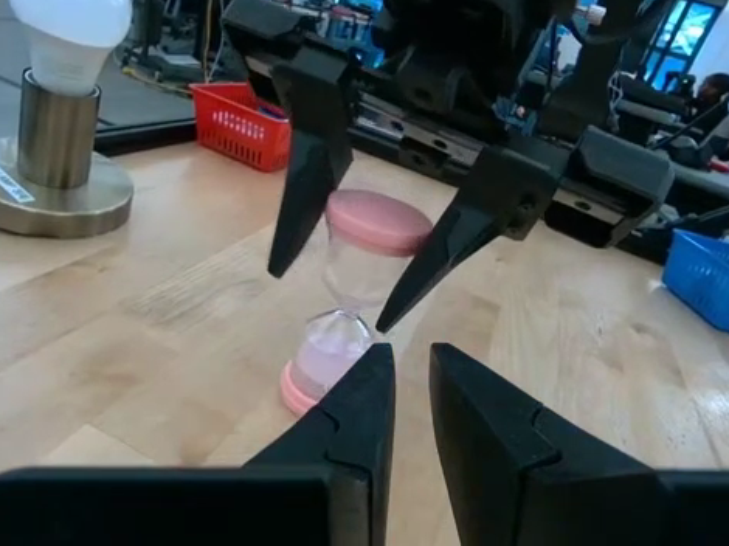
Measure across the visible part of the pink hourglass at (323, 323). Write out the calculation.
Actual size ≈ 10.4 cm
Edges: (285, 400), (388, 197)
Size in pixels = √((388 - 285)² + (400 - 197)²) = 228 px
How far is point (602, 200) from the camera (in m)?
0.17
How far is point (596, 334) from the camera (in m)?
0.39
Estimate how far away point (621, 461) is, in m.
0.06
